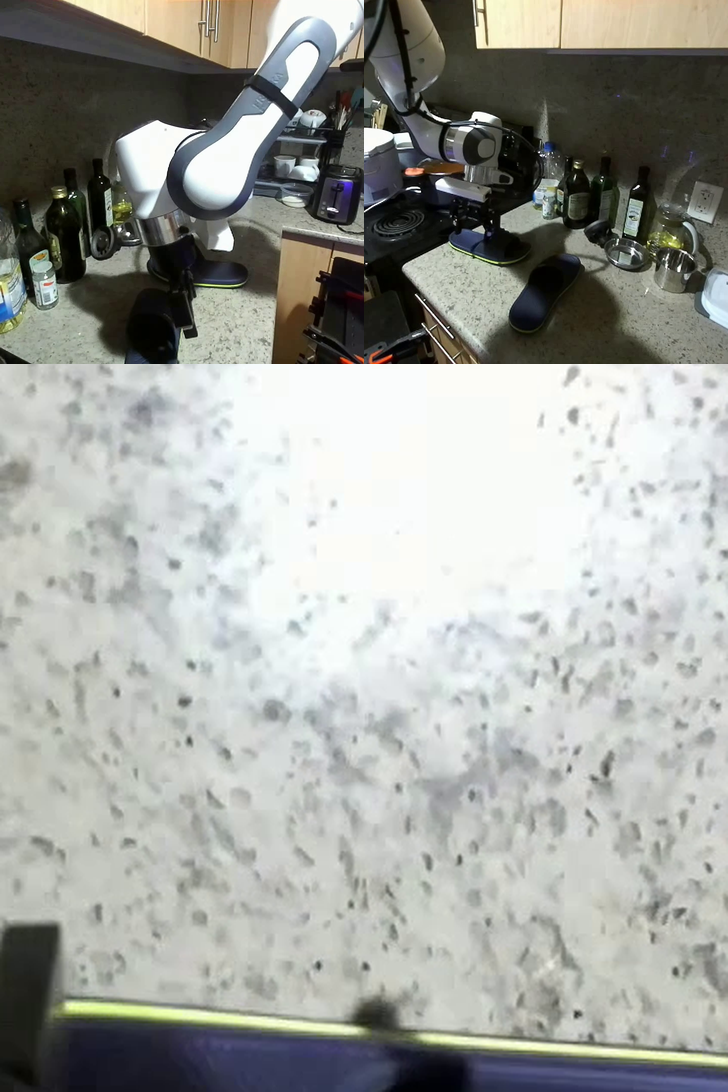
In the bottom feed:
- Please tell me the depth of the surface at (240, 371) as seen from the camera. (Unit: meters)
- Approx. 0.256 m
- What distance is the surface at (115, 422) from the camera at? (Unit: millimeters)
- Approx. 251 mm
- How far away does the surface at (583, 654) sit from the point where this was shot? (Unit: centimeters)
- Approx. 27.2 cm
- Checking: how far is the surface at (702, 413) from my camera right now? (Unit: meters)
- Approx. 0.277 m
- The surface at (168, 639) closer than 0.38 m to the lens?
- Yes
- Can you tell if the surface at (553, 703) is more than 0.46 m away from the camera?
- No
